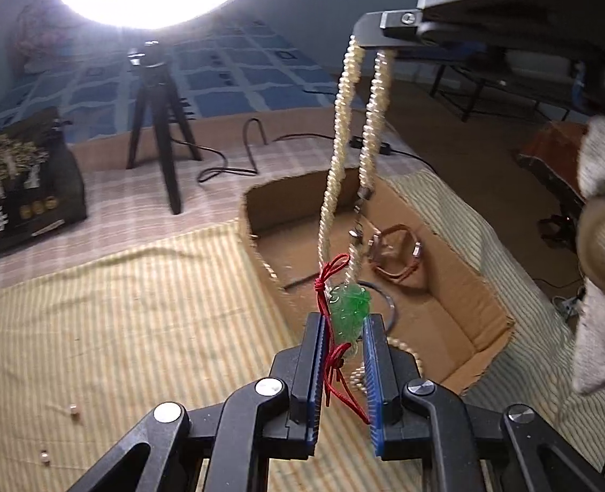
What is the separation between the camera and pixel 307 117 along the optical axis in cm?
58.8

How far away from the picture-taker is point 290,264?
13.56 inches

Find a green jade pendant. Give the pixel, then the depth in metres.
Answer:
(349, 309), 0.125 metres

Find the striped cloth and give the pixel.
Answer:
[100,330]

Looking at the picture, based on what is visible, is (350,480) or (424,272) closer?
(350,480)

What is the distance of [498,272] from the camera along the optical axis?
392mm

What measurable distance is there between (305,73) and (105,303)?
782 millimetres

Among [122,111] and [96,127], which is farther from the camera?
[122,111]

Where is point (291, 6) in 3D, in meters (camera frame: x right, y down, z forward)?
(-0.092, -1.205, 1.350)

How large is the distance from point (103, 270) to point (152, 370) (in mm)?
126

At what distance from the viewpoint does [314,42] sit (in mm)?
1566

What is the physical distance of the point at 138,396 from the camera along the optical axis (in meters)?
0.233

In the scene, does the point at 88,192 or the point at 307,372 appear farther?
the point at 88,192

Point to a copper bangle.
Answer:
[397, 258]

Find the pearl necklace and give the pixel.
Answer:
[341, 127]

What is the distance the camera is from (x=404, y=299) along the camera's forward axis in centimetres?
33.6

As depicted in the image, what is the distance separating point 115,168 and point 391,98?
1615 millimetres

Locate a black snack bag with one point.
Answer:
(1, 191)

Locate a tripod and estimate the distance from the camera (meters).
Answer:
(157,116), 0.331 meters

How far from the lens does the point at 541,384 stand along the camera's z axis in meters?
0.277

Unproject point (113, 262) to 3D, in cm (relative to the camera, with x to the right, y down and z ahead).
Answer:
(-20.4, 1.8, 31.2)

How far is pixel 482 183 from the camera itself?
4.026 feet

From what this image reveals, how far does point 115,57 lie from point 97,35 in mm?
118
